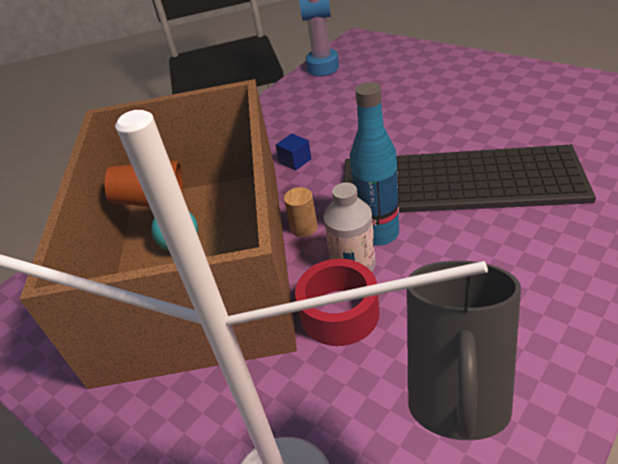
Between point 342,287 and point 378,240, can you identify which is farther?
point 378,240

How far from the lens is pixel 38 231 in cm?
239.4

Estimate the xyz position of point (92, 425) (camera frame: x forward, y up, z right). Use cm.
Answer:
(64.2, -22.3, -25.0)

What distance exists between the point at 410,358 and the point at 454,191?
1.663ft

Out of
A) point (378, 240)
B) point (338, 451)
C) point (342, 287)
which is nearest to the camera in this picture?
point (338, 451)

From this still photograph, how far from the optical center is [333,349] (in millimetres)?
673

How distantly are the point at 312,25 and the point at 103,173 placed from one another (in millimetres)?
533

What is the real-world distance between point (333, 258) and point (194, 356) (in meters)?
0.22

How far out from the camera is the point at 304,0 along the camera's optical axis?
1084 millimetres

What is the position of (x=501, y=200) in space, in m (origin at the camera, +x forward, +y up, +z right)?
(0.802, 0.045, 0.277)

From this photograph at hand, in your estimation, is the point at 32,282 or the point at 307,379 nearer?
the point at 32,282

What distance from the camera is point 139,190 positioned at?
2.496 ft

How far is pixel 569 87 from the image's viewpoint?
1.02 m

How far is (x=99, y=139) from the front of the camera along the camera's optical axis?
84.6cm

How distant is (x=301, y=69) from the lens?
3.992ft

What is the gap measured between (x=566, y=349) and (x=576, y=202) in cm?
25.4

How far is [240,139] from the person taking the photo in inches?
35.34

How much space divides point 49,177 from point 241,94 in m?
2.18

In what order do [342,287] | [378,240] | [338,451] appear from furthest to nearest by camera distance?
[378,240], [342,287], [338,451]

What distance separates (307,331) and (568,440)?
0.997ft

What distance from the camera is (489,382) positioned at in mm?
337

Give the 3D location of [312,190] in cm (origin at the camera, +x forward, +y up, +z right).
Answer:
(90.2, 6.6, 0.5)

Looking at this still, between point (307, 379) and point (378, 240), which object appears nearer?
point (307, 379)
